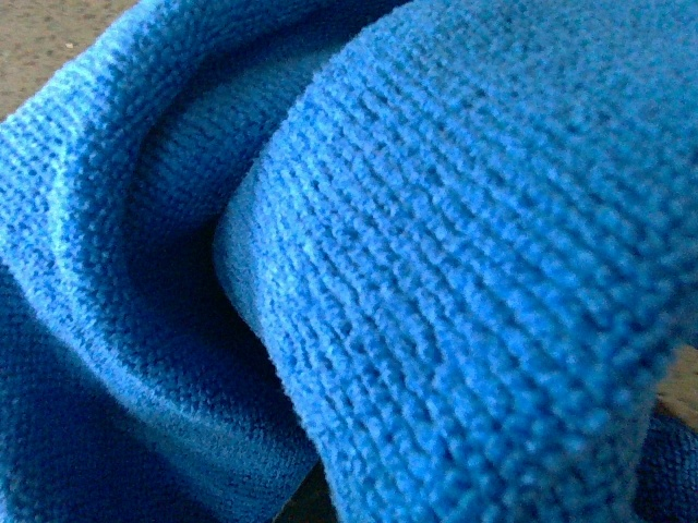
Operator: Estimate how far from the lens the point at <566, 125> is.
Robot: It's roughly 56 mm from the lens.
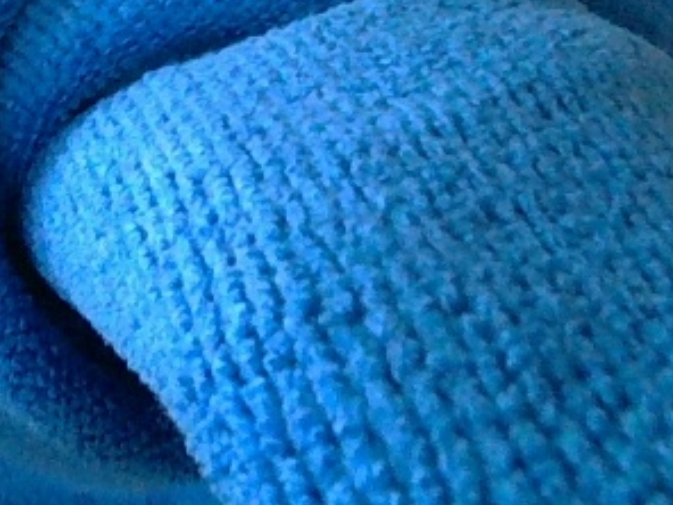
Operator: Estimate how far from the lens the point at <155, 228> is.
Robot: It's roughly 61 mm from the lens.
